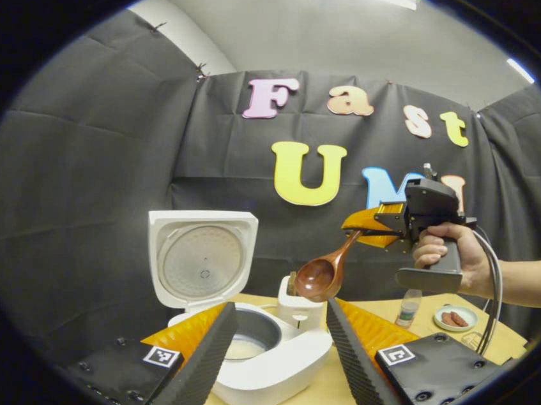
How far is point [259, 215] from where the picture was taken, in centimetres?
roughly 95 centimetres
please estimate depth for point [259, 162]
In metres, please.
roughly 0.98 metres
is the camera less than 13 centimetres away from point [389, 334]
yes
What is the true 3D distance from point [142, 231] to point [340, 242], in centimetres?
roughly 93 centimetres
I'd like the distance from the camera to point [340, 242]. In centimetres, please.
roughly 90 centimetres
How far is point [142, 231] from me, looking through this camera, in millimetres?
roughly 794 millimetres
